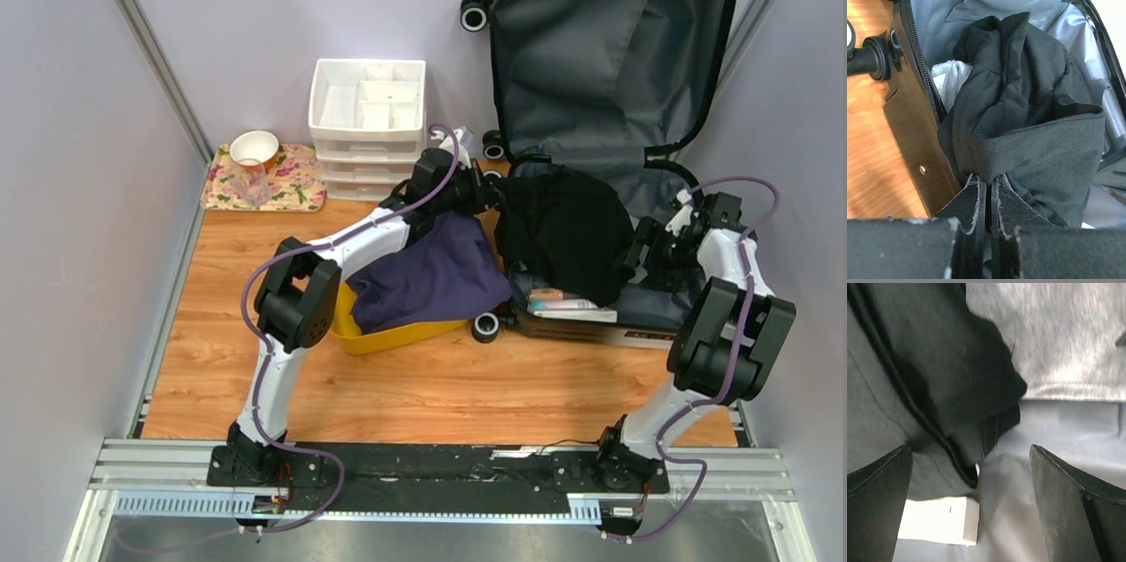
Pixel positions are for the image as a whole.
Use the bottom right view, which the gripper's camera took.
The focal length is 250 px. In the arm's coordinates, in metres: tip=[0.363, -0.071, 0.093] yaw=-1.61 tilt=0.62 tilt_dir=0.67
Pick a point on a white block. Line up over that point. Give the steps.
White block: at (939, 518)
Going straight down, the gripper lands at: (963, 448)
Offset right in the image ≈ -0.031 m
Offset up in the image ≈ -0.081 m
Image right, in the arm's axes = (cos(yaw), sin(yaw)) = (cos(-1.61), sin(-1.61)) = (-0.039, -0.999)
Image up, in the arm's axes = (-sin(yaw), cos(yaw)) = (0.999, -0.039)
Move = offset right × image right + offset up × image up = -0.031 × (-0.039, -0.999) + (-0.081) × (0.999, -0.039) = (-0.080, 0.034) m
Goal = tip + move = (0.363, -0.071) + (-0.080, 0.034) = (0.283, -0.037) m
Length of the move = √((-0.080)² + 0.034²) = 0.087 m
Lined up before moving (within 0.02 m)? 0.087 ≥ 0.02, so no
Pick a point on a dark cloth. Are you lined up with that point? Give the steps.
Dark cloth: at (959, 382)
Going straight down, the gripper lands at: (963, 448)
Offset right in the image ≈ 0.002 m
Offset up in the image ≈ 0.043 m
Image right, in the arm's axes = (cos(yaw), sin(yaw)) = (cos(-1.61), sin(-1.61)) = (-0.039, -0.999)
Image up, in the arm's axes = (-sin(yaw), cos(yaw)) = (0.999, -0.039)
Move = offset right × image right + offset up × image up = 0.002 × (-0.039, -0.999) + 0.043 × (0.999, -0.039) = (0.043, -0.004) m
Goal = tip + move = (0.363, -0.071) + (0.043, -0.004) = (0.406, -0.075) m
Length of the move = √(0.043² + (-0.004)²) = 0.043 m
Lined up (within 0.02 m)? 0.043 ≥ 0.02, so no
